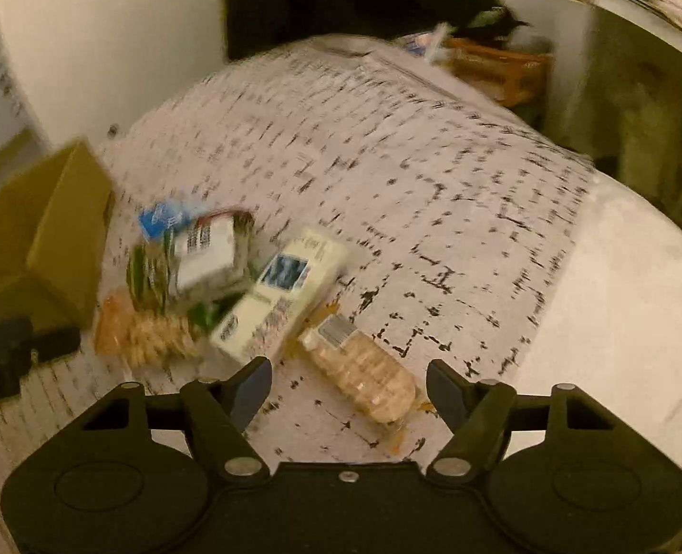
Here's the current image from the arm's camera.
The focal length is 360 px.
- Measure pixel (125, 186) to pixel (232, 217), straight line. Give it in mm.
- About 229 millimeters.
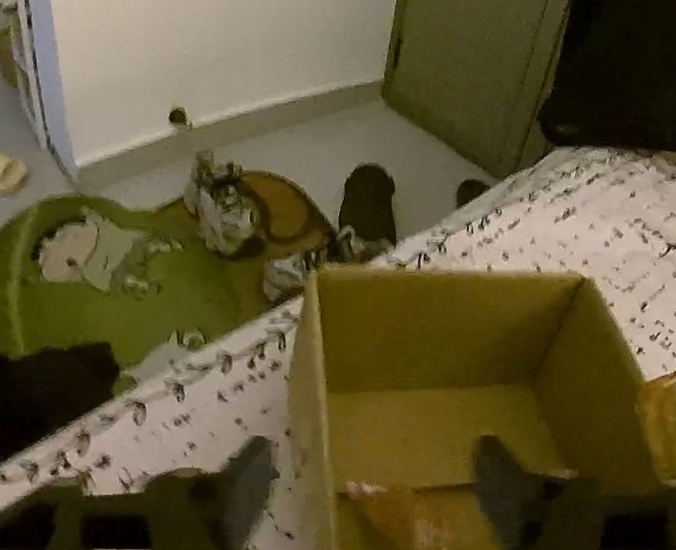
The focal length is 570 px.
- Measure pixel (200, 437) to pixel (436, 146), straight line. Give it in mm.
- About 1277 millimeters.
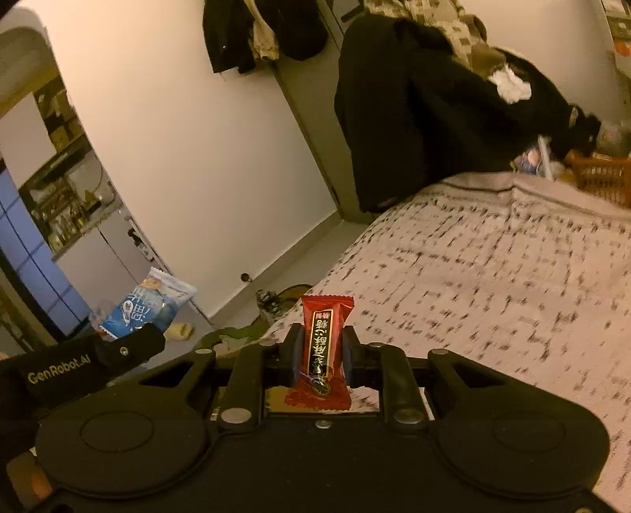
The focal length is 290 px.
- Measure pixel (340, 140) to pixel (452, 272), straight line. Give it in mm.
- About 1095 millimeters.
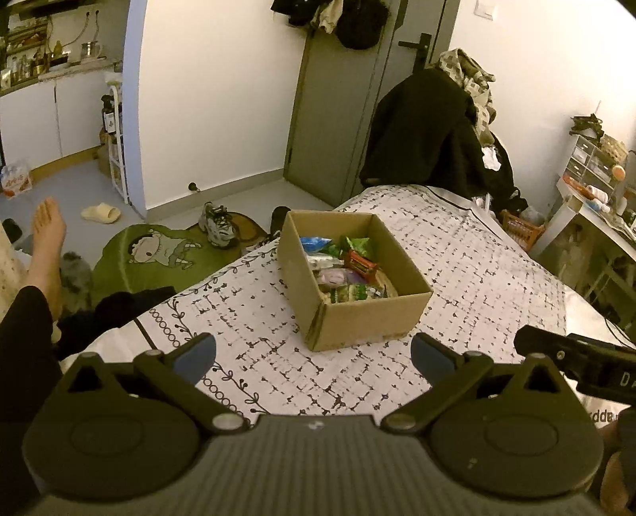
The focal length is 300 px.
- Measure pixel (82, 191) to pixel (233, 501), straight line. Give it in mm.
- About 1928 millimeters.
